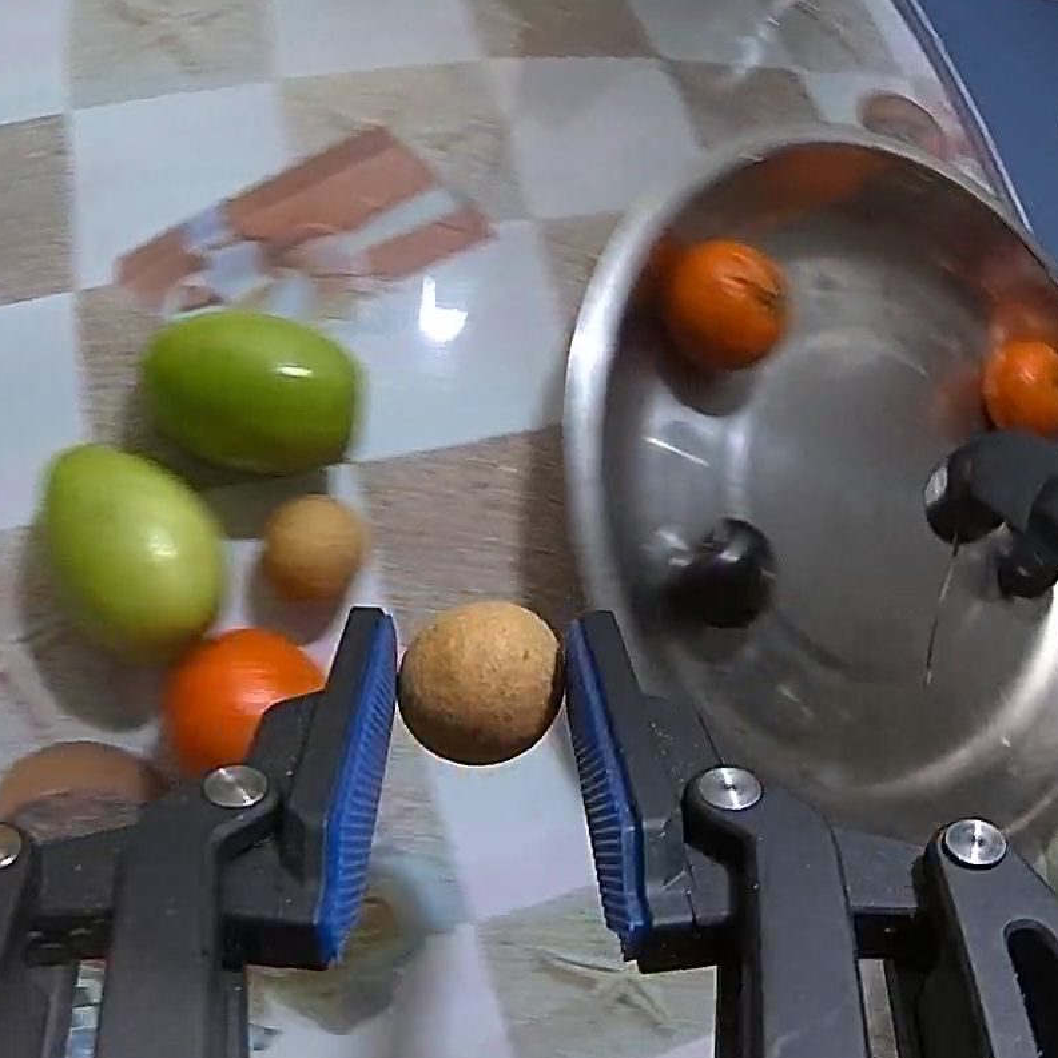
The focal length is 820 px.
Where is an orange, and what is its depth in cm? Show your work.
Position in the image: (727, 303)
Edges: (726, 241), (726, 370)
Size in the image = 370 - 241 = 129 px
True size ~ 3.6 cm
Depth = focal length * true size / size in the image = 820 * 3.6 / 129 = 22.9 cm
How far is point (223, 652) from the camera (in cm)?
16.0
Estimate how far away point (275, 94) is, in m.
0.234
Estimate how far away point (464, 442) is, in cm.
21.7
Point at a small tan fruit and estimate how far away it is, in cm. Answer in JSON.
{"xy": [482, 672], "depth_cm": 11.3}
